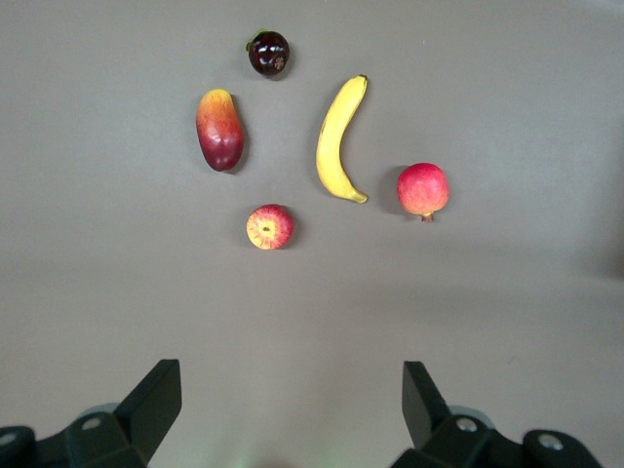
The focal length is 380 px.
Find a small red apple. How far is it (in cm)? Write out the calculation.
Position in the image: (269, 223)
Edge pixels: (247, 226), (293, 226)
Apparent size = 293 − 247 = 46 px
True size ≈ 7.0 cm
Depth = focal length × true size ÷ apparent size = 380 × 7.0 ÷ 46 = 57.8 cm
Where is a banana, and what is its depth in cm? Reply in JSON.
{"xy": [347, 99], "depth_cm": 55.9}
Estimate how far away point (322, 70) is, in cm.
58.7
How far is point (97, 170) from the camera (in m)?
0.627
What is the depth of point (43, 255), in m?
0.653
